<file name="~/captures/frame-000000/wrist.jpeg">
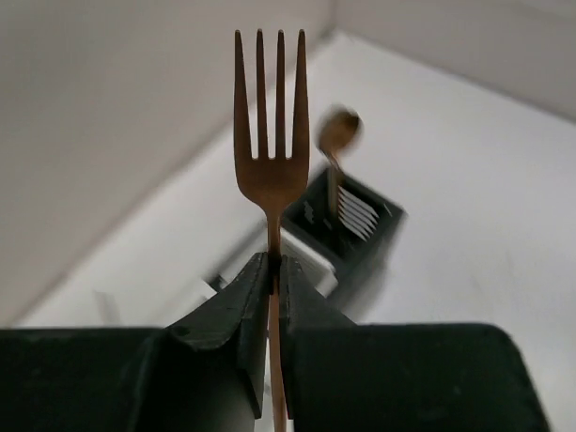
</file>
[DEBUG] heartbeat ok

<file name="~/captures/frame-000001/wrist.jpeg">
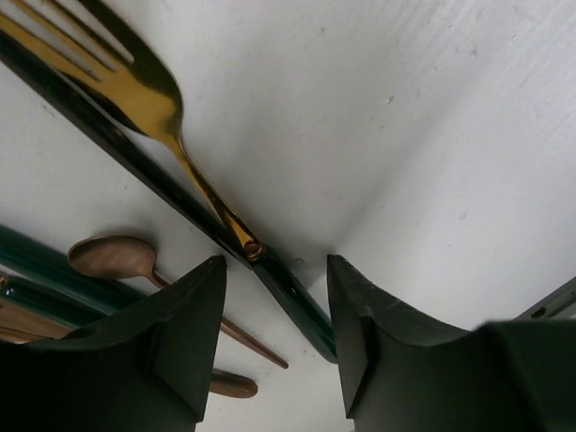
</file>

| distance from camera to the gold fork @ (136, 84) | 0.103 m |
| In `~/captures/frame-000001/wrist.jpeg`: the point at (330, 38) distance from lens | 0.098 m |
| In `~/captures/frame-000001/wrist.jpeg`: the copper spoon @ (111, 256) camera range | 0.133 m |
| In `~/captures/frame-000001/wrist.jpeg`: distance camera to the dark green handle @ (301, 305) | 0.156 m |
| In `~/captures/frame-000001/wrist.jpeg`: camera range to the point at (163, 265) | 0.146 m |
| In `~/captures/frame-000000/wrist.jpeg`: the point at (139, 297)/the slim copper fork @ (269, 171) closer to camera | The slim copper fork @ (269, 171) |
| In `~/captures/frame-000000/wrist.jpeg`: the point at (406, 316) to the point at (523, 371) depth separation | 0.429 m |
